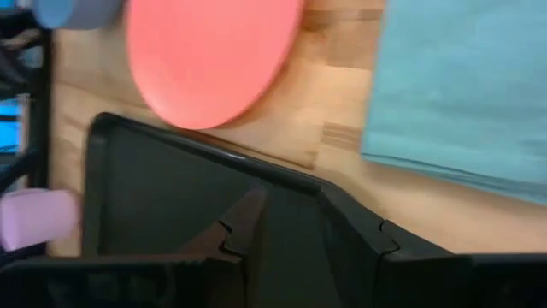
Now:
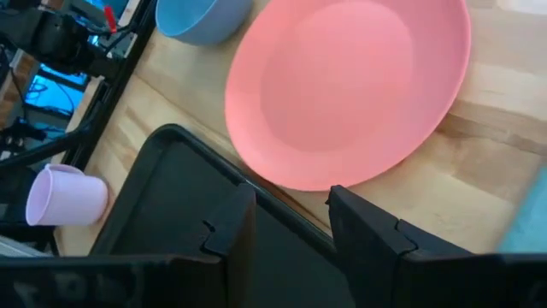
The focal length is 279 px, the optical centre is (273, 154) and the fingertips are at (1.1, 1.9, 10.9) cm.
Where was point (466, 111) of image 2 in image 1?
[320, 3]
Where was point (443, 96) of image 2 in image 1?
out of view
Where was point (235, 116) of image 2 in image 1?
[147, 82]
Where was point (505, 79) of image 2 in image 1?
out of view
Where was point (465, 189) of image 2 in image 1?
[338, 72]
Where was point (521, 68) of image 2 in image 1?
out of view
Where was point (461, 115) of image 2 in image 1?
[318, 8]
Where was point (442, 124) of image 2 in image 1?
[305, 22]
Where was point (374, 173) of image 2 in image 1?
[264, 86]
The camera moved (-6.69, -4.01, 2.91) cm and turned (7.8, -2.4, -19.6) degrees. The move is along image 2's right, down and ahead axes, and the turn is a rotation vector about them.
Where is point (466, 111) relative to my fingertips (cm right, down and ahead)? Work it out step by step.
Match in image 1: (320, 3)
Lens distortion: small
Without the rotation = (320, 3) rotated by (-7.8, 2.4, 19.6) degrees = (369, 72)
Disparity in x = 369 - 466 = -97 px
Pixels from centre = 369 - 273 = 96 px
Depth = (focal length * move right - pixels from centre * move ahead) / disparity = (279 * (-6.69) - 96 * 2.91) / (-97) = (-1866.51 - 279.36) / (-97) = -2145.87 / (-97) = 22.1 cm
Right of the camera ≈ 15.5 cm
Down from the camera ≈ -3.4 cm
From the fingertips = (right, down, depth) - fingertips = (15.5, -3.4, 22.1) - (1.1, 1.9, 10.9) = (14.4, -5.3, 11.2) cm
Would closing now pinch that exact spot? no
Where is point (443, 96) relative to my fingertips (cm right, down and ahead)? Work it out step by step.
Match in image 1: out of view, so can't triangulate
Depth by eye ≈ 21.7 cm
Right of the camera ≈ 13.4 cm
Down from the camera ≈ -4.6 cm
From the fingertips = (right, down, depth) - fingertips = (13.4, -4.6, 21.7) - (1.1, 1.9, 10.9) = (12.3, -6.5, 10.8) cm
Would closing now pinch that exact spot? no
